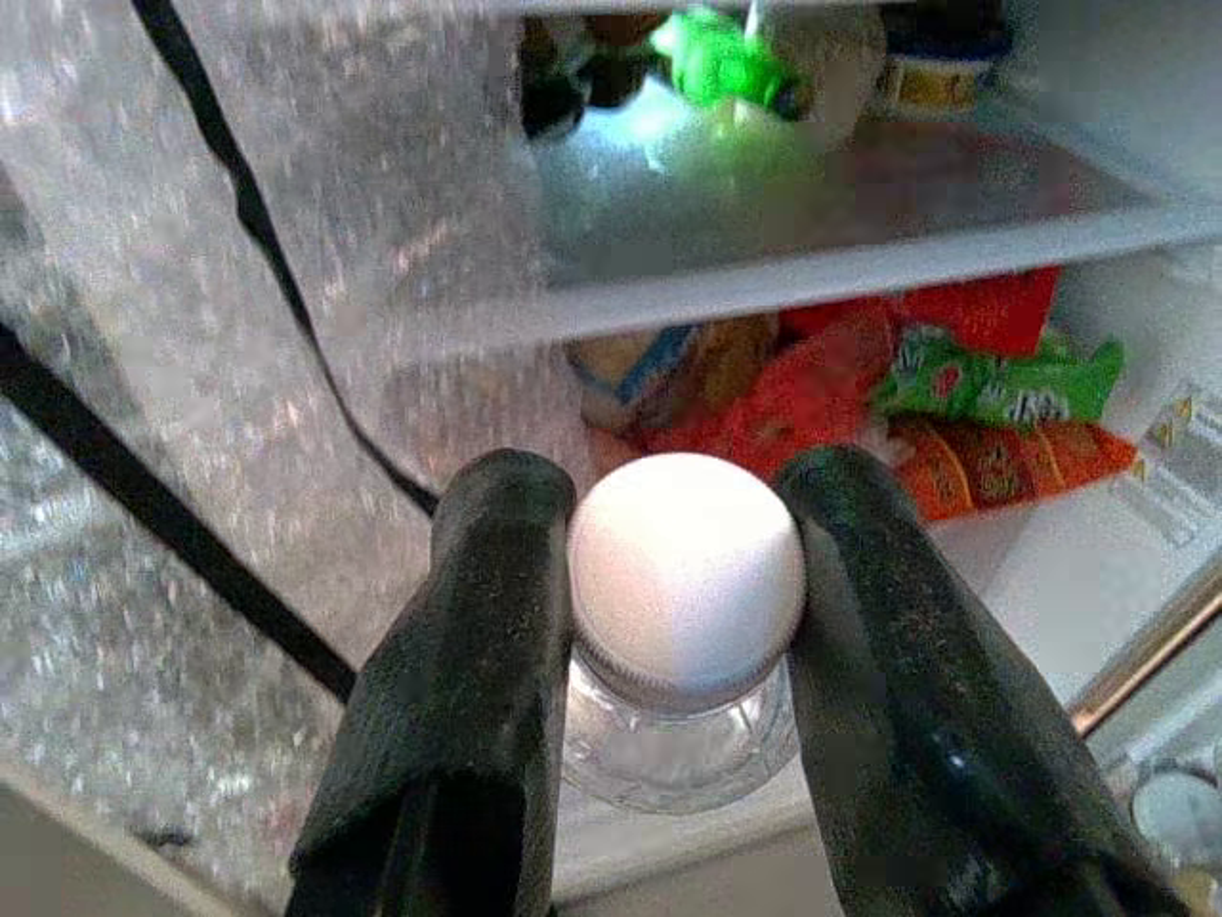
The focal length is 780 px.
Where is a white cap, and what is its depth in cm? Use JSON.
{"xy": [684, 549], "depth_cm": 8.3}
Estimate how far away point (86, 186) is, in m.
0.156
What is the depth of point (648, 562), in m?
0.082
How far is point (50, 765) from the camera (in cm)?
21.2
